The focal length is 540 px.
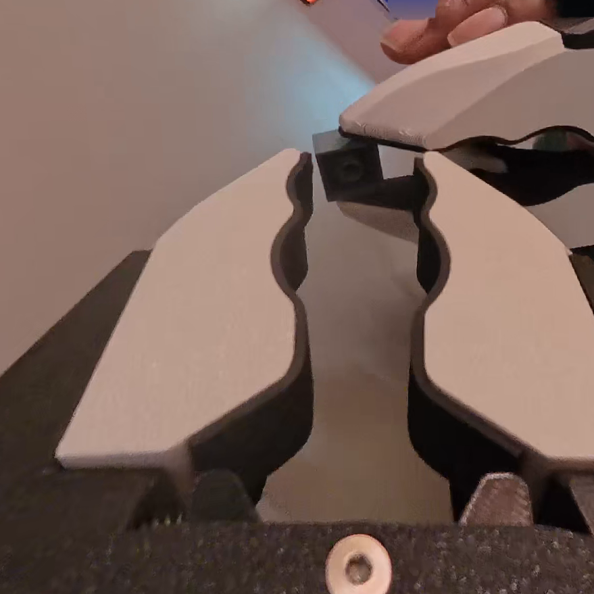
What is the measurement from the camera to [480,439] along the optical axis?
68 mm

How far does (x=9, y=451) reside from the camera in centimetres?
7.1

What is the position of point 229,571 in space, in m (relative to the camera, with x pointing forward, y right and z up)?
(0.055, -0.005, -0.023)

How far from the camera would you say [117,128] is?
0.807 feet

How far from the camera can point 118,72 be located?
0.263 metres

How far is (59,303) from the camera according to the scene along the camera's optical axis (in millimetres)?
197

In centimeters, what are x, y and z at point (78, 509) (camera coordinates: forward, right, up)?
(6.5, -2.2, -2.1)

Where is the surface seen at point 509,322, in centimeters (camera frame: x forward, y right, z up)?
(7.9, 3.2, -0.3)

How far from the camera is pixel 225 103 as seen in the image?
0.997ft

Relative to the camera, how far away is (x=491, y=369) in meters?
0.073

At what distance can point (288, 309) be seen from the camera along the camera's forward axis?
0.276 ft

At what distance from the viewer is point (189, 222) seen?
0.102 m
